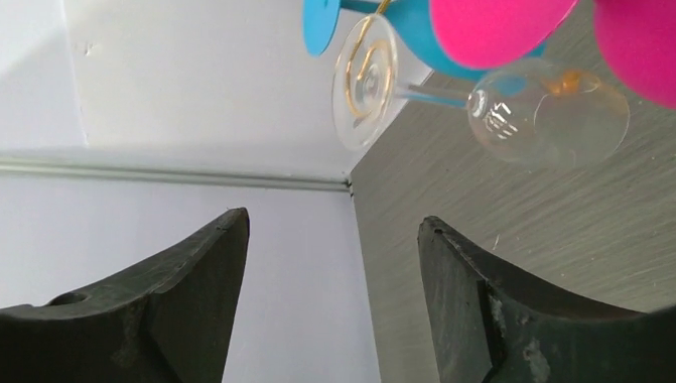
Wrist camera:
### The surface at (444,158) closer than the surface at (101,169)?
Yes

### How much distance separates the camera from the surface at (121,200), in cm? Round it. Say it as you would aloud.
Ninety-five centimetres

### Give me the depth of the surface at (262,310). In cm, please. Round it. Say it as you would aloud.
Ninety-six centimetres

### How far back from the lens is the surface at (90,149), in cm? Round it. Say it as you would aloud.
Ninety centimetres

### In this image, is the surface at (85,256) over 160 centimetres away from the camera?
No

